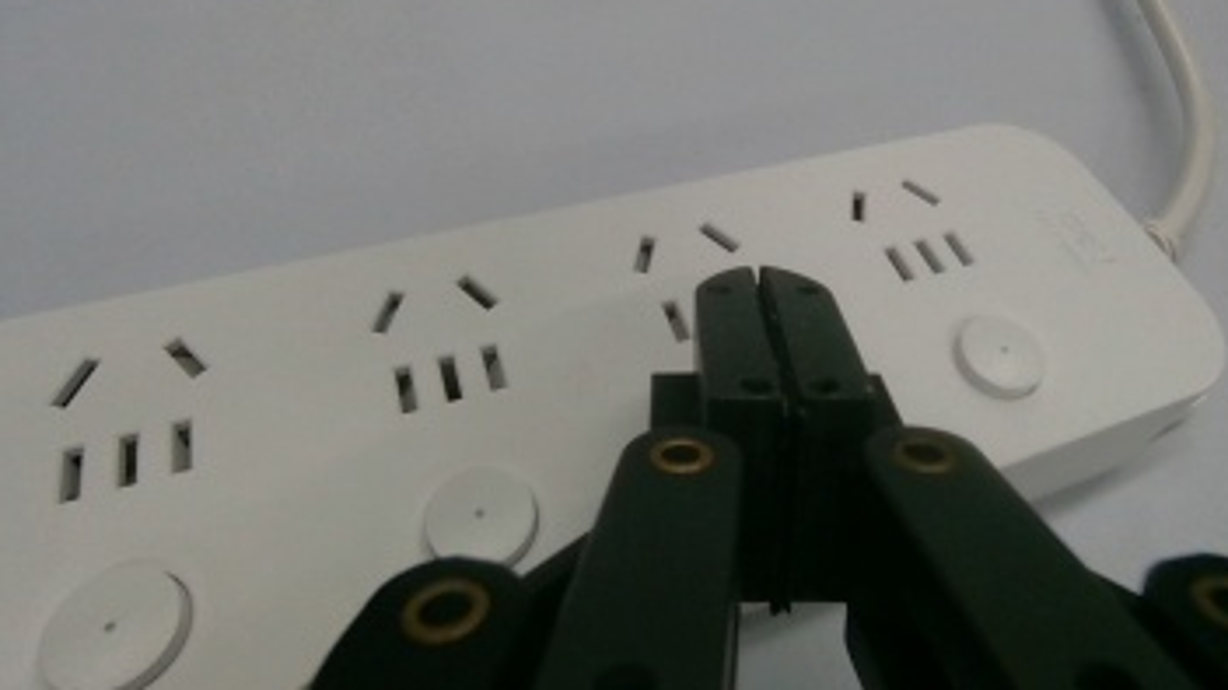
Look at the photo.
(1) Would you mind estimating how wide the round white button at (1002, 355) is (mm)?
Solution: 15 millimetres.
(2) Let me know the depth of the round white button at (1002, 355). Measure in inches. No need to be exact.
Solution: 5 inches.
